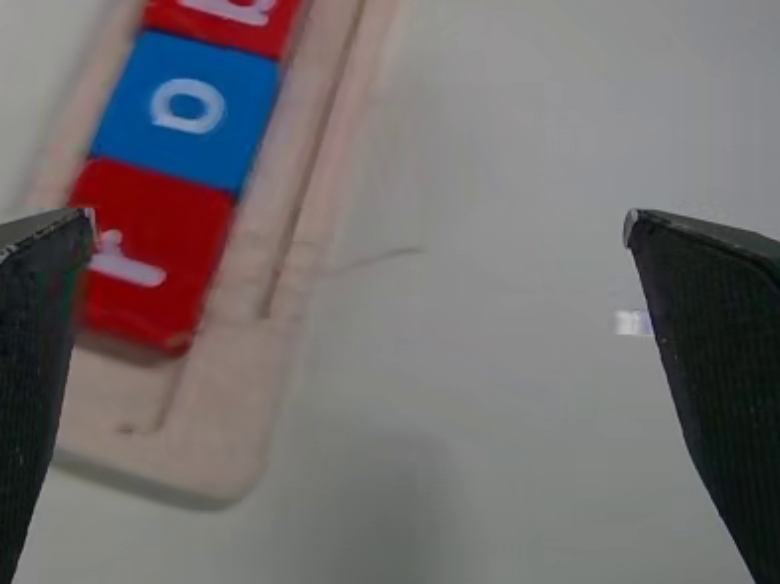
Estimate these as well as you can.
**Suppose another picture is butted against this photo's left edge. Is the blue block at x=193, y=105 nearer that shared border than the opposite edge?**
yes

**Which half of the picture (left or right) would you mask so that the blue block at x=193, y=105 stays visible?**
right

